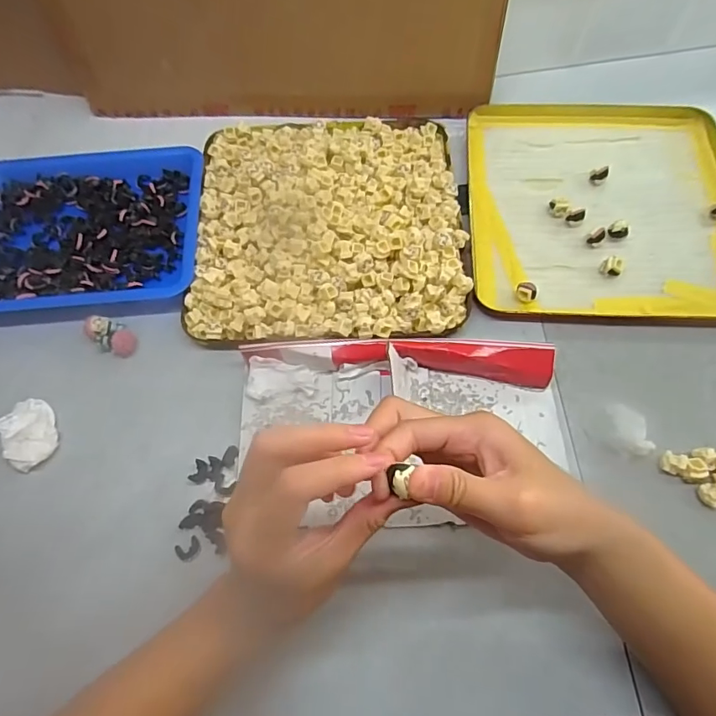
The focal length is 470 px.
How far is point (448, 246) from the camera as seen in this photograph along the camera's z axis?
0.390 m

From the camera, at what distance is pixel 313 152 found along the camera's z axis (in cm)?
44.0

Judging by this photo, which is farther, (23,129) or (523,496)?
(23,129)

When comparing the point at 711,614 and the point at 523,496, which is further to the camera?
the point at 711,614

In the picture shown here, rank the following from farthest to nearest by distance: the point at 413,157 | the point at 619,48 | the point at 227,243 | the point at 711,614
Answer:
the point at 619,48 → the point at 413,157 → the point at 227,243 → the point at 711,614

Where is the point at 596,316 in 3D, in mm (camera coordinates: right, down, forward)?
(197, -34, 389)

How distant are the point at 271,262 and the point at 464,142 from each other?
232mm

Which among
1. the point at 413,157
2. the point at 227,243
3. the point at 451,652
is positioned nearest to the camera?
the point at 451,652

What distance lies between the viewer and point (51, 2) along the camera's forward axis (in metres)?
0.426

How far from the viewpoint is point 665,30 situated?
19.58 inches

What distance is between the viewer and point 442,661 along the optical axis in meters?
0.293

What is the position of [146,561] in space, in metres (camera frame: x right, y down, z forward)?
(-0.146, 0.140, 0.325)

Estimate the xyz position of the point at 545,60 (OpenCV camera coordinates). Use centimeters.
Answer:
(20.5, -32.6, 51.7)

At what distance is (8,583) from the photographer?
321 millimetres

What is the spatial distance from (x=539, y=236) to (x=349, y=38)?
26.2 centimetres

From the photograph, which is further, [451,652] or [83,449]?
[83,449]

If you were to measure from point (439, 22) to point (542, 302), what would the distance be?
276 millimetres

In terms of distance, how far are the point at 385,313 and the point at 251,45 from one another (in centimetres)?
30.7

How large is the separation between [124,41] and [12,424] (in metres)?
0.370

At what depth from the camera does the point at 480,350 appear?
354 millimetres

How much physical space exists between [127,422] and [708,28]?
0.695 m

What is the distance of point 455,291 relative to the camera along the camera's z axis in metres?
0.389

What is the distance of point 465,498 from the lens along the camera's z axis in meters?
0.222
